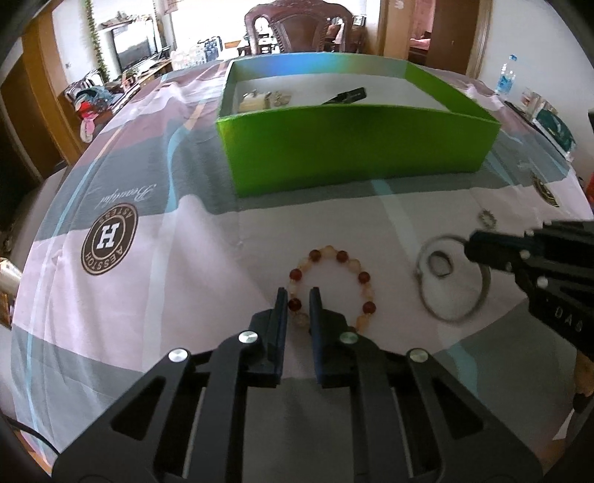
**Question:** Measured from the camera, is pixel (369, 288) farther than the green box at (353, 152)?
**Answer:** no

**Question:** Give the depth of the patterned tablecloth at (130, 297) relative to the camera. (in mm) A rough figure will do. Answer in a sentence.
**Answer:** It's about 132 millimetres away.

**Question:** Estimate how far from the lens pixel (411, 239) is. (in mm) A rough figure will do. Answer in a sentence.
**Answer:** The camera is 157 millimetres from pixel (411, 239).

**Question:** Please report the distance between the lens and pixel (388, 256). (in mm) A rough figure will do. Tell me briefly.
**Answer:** Estimated at 149 millimetres.

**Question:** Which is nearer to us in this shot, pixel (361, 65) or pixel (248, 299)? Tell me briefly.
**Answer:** Pixel (248, 299), by the look of it.

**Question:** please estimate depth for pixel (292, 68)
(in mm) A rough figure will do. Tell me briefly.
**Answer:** 258 millimetres or so.

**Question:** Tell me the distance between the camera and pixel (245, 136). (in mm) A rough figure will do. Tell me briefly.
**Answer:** 135 millimetres from the camera.

